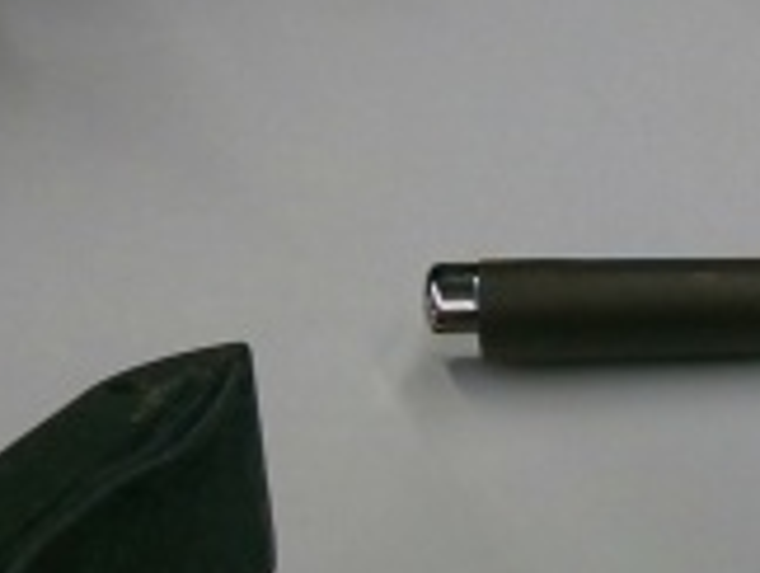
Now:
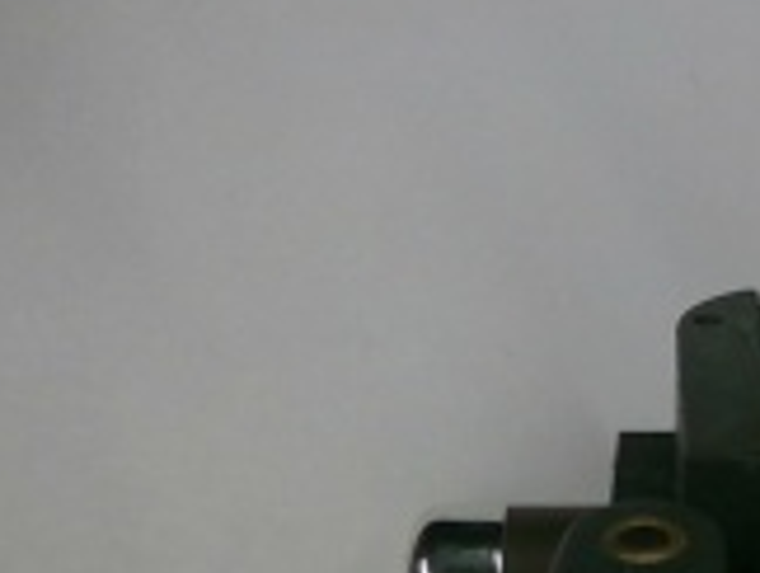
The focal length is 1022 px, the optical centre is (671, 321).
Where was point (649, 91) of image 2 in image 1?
[558, 98]
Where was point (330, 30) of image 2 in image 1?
[348, 74]
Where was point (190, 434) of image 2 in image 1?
[274, 280]
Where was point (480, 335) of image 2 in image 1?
[456, 224]
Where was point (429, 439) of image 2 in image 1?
[427, 276]
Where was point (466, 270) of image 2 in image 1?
[445, 192]
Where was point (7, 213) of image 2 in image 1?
[143, 176]
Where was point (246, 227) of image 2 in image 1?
[301, 177]
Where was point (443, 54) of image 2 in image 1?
[423, 83]
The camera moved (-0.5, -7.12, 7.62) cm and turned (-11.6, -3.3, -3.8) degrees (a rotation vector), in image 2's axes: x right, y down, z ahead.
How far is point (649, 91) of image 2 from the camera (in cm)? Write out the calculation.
Same point in image 1: (558, 98)
Lens distortion: small
With the camera's turn undone = (558, 98) rotated by (11.6, 3.3, 3.8) degrees = (635, -136)
Parallax in y = -136 − 91 = -227 px
Pixels from centre = -136 − 321 = -457 px
Depth = (focal length × move down − pixels from centre × move ahead) / parallax = (1022 × (-7.12) − (-457) × 7.62) / (-227) = (-7276.64 − (-3482.34)) / (-227) = -3794.3 / (-227) = 16.7 cm
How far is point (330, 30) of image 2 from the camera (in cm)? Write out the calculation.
Same point in image 1: (348, 74)
Lens distortion: small
With the camera's turn undone = (348, 74) rotated by (11.6, 3.3, 3.8) degrees = (415, -174)
Parallax in y = -174 − 30 = -204 px
Pixels from centre = -174 − 321 = -495 px
Depth = (focal length × move down − pixels from centre × move ahead) / parallax = (1022 × (-7.12) − (-495) × 7.62) / (-204) = (-7276.64 − (-3771.9)) / (-204) = -3504.74 / (-204) = 17.2 cm
